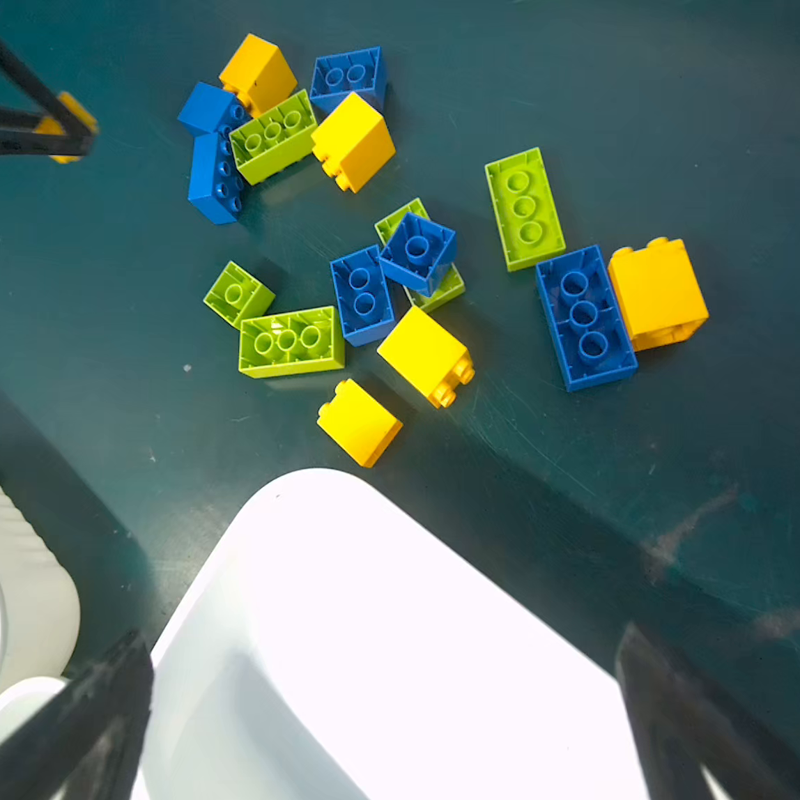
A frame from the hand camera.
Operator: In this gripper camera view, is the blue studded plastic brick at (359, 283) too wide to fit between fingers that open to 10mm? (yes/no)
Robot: yes
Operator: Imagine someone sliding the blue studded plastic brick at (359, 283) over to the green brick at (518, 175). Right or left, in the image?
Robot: right
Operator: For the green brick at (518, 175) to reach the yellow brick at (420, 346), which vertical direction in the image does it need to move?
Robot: down
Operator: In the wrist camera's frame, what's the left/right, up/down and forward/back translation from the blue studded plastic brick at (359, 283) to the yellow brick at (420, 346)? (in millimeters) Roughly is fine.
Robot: 34 right, 40 down, 38 back
